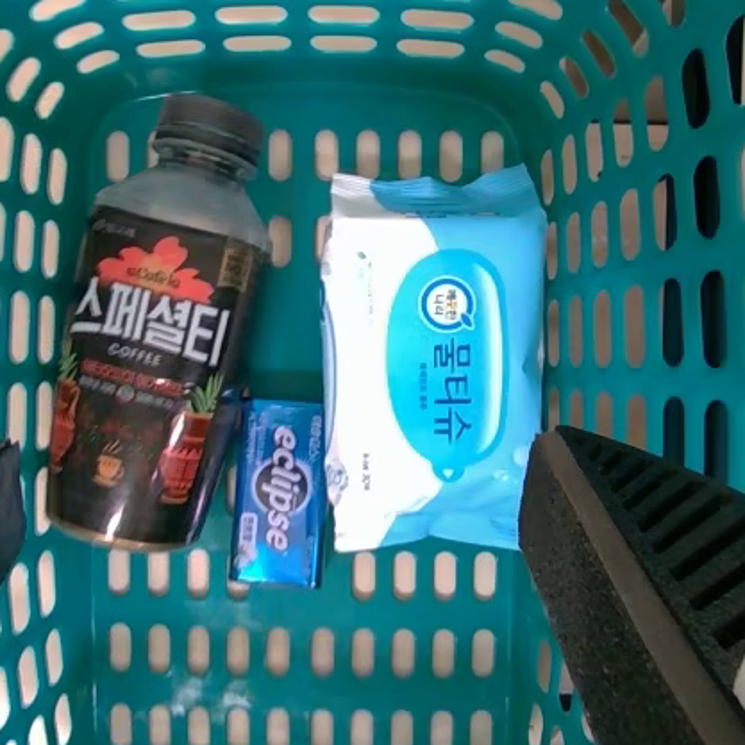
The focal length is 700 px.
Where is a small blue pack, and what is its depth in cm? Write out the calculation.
Location: (281, 502)
Edges: (274, 583), (288, 403)
Span in pixels = sqrt((288 - 274)^2 + (583 - 403)^2) = 181 px
Actual span: about 7.4 cm
Distance = focal length * actual span / span in pixels = 700 * 7.4 / 181 = 28.6 cm
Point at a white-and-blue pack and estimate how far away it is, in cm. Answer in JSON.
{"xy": [433, 263], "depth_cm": 25.6}
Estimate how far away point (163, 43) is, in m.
0.268
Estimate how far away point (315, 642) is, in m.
0.312
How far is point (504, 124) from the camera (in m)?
0.301
